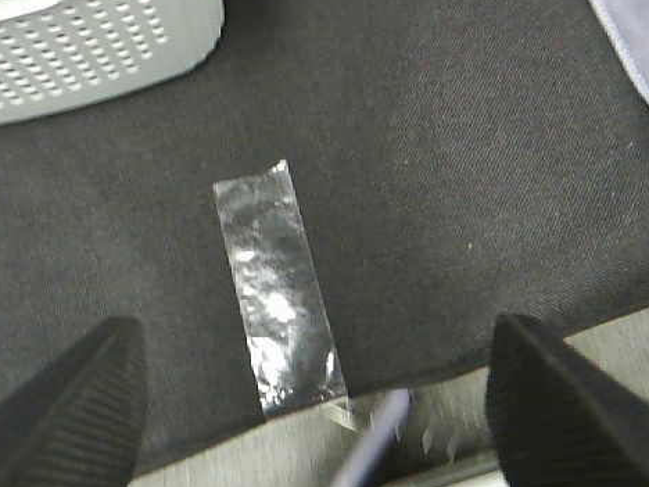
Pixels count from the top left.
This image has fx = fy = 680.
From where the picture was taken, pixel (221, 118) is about 0.393 m away.
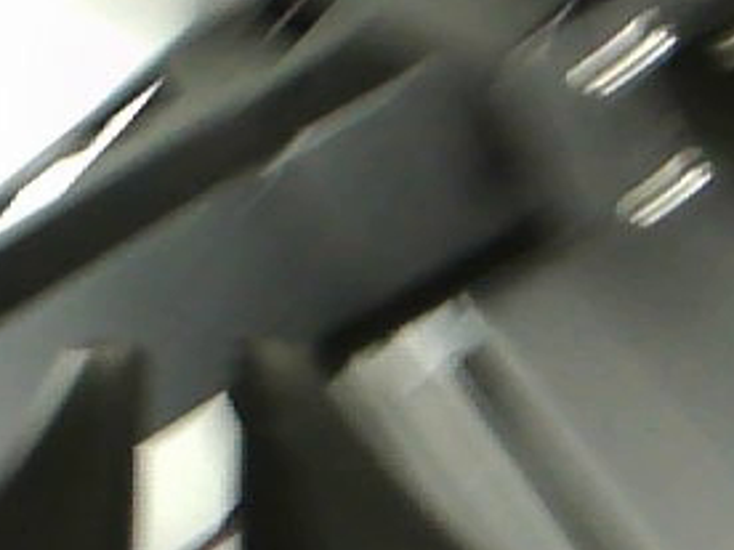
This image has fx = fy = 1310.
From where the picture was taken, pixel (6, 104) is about 0.259 m away.
